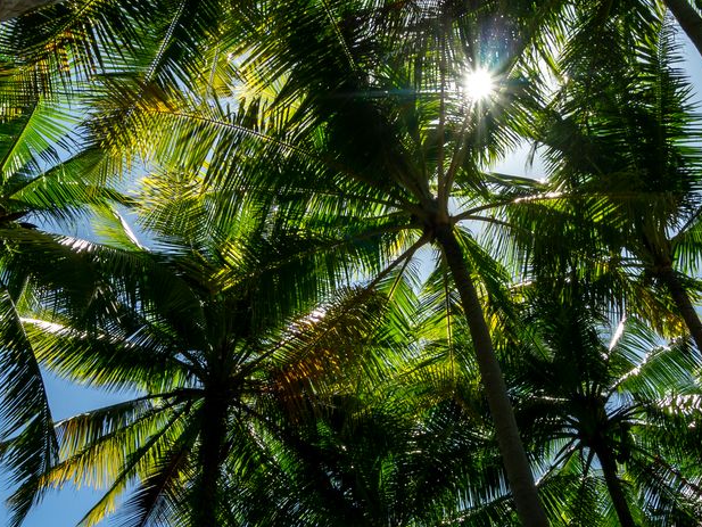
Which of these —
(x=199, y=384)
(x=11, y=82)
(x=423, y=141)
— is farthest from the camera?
(x=199, y=384)

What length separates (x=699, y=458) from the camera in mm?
14444

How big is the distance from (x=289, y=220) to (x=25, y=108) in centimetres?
294

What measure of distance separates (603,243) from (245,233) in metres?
4.31

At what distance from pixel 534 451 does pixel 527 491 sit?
21.6 feet

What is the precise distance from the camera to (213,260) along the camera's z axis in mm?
12011

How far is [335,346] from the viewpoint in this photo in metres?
10.8

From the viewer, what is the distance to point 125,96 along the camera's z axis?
885cm

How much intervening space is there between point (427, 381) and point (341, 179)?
366 centimetres

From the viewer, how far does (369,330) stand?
1097 centimetres

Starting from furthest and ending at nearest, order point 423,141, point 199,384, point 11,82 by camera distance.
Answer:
point 199,384 > point 423,141 > point 11,82

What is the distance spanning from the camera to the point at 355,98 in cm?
910

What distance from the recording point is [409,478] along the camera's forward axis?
13537 millimetres

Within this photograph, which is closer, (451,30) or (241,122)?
(451,30)

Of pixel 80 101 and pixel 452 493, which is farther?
pixel 452 493

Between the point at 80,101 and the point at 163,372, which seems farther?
the point at 163,372

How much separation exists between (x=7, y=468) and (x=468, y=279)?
577 cm

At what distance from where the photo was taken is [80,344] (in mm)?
11924

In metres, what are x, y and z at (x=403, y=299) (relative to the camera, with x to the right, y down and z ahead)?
(0.67, 0.51, 12.95)

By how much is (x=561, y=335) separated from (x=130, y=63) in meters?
6.93

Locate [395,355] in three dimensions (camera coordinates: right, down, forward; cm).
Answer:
(63, 135, 1422)

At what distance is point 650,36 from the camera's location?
34.6 ft

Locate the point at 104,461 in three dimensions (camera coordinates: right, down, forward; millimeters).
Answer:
(-3190, 2583, 12696)
